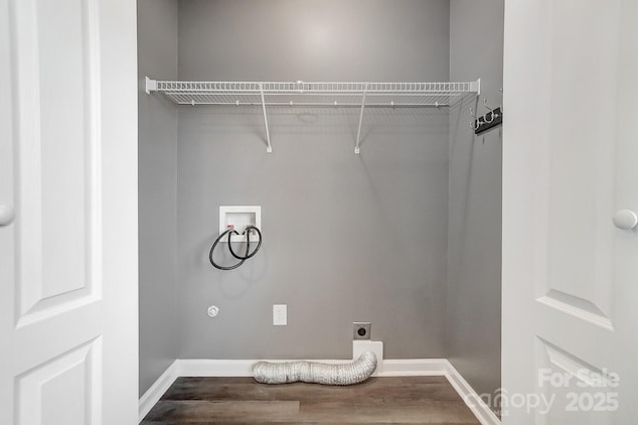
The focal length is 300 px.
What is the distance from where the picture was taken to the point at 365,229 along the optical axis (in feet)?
6.41

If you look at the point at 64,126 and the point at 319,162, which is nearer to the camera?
the point at 64,126

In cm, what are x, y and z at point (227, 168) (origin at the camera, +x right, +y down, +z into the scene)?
(-59, -28, 193)

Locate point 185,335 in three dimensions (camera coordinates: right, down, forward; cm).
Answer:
(-87, 80, 194)

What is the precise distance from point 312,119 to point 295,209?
599mm

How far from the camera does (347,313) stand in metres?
1.95

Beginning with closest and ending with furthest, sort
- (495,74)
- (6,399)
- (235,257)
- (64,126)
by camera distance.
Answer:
1. (6,399)
2. (64,126)
3. (495,74)
4. (235,257)

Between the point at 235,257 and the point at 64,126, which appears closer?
the point at 64,126

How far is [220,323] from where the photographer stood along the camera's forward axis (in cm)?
194

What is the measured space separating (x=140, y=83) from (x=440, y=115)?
5.81 ft

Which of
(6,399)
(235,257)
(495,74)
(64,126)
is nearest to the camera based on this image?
(6,399)

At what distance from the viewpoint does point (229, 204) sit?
1.94m

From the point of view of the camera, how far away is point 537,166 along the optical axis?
732 mm

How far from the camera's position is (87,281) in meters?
0.76

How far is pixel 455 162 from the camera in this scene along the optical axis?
1866 millimetres

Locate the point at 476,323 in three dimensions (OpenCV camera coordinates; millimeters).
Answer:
(852, 601, 1602)

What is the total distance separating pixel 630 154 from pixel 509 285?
46cm

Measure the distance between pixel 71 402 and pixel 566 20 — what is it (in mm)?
1422

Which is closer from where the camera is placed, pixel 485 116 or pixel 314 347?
pixel 485 116

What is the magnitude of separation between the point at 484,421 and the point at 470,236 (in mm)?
941

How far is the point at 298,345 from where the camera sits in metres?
1.94

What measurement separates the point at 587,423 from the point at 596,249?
0.36 meters

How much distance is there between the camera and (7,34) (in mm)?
570
